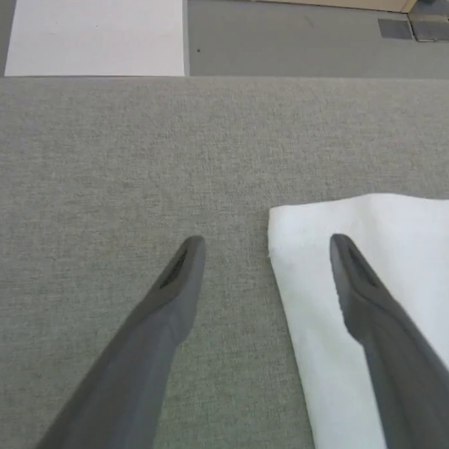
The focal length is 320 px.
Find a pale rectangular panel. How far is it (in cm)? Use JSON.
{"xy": [95, 36], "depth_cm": 41.6}
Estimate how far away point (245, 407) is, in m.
0.139
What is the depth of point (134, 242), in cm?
15.4
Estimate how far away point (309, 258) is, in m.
0.155
